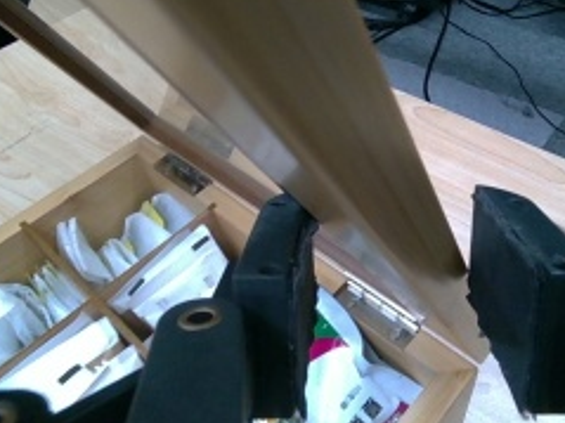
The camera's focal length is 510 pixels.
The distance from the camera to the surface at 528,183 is 33.7 cm.
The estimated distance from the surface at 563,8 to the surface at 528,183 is 164.4 cm.
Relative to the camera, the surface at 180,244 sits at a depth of 26.0 cm.
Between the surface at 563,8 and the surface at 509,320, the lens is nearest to the surface at 509,320.
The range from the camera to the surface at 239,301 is 7.2 cm.
